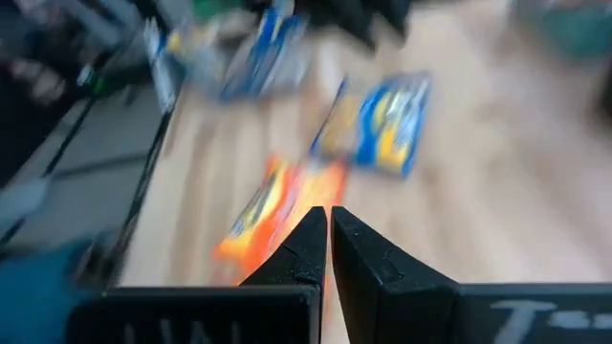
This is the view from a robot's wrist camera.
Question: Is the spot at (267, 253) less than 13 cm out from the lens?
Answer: no

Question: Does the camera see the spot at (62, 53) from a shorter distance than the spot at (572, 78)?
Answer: no

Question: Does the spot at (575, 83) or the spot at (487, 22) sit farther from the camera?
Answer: the spot at (487, 22)

